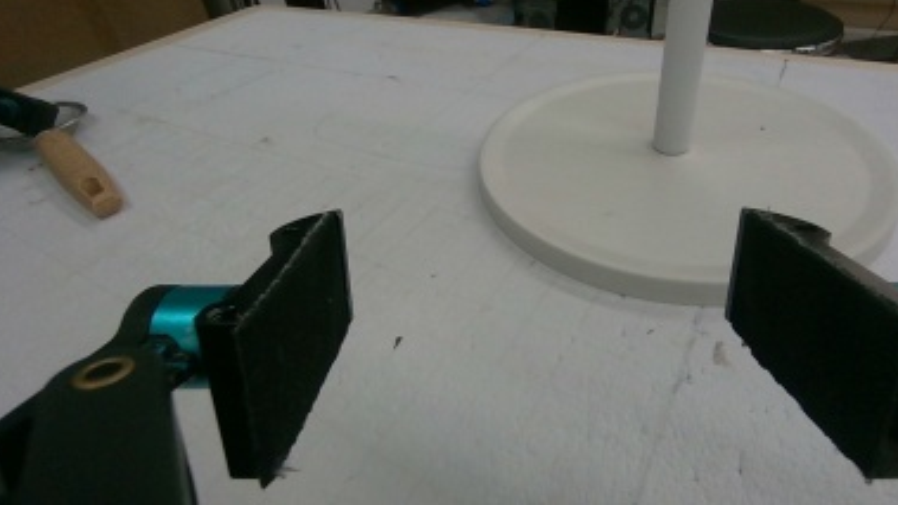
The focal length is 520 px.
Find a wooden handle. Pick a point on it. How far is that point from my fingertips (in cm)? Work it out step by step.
Where the fingertips would meet: pixel (526, 249), depth: about 11.2 cm
Wooden handle: pixel (79, 171), depth: about 30.7 cm
Ahead = object depth - fingertip depth = 30.7 - 11.2 = 19.5 cm
Right of the fingertips: about -25.3 cm
Down from the fingertips: about -3.5 cm
Distance = sqrt(ahead^2 + right^2 + down^2) = sqrt(19.5^2 + (-25.3)^2 + (-3.5)^2) = 32.1 cm
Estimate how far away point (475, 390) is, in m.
0.181
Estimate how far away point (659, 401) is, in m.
0.170
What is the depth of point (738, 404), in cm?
16.7
